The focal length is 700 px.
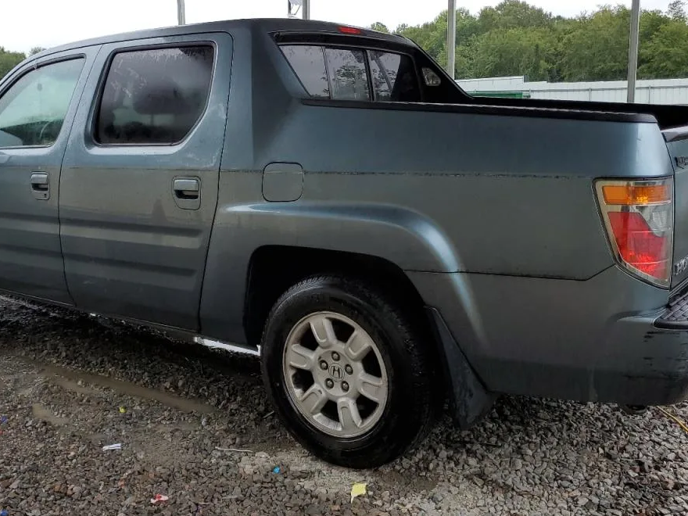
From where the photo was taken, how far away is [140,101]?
3.44 m

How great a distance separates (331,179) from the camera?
2.75 m

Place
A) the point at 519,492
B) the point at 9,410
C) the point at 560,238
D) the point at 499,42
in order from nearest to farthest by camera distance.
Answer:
the point at 560,238, the point at 519,492, the point at 9,410, the point at 499,42

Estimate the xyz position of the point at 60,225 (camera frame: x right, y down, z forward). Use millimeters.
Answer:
(-1524, -174, 3664)

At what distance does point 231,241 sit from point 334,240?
54cm

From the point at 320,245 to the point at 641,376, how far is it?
4.02ft

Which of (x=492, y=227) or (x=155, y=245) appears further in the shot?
(x=155, y=245)

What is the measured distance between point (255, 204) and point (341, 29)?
1.17m

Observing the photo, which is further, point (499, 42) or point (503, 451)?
point (499, 42)

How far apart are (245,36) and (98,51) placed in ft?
3.50

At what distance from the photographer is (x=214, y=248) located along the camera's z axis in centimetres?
310

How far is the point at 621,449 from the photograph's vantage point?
3.18m

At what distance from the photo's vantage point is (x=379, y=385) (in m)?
2.80

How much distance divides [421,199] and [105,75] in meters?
1.99

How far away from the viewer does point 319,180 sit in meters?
2.78

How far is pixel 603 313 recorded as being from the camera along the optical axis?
2380mm

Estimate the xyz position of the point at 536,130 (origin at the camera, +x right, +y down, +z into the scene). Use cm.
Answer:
(65, -43, 240)

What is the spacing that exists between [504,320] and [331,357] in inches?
29.1

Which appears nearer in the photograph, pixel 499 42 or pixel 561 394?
pixel 561 394

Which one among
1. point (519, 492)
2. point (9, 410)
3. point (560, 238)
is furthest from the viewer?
point (9, 410)

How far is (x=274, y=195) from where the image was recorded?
2.90m

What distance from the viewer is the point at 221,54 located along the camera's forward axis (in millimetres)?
3134

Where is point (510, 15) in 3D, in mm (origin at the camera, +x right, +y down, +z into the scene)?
(5636, -8236, 23752)
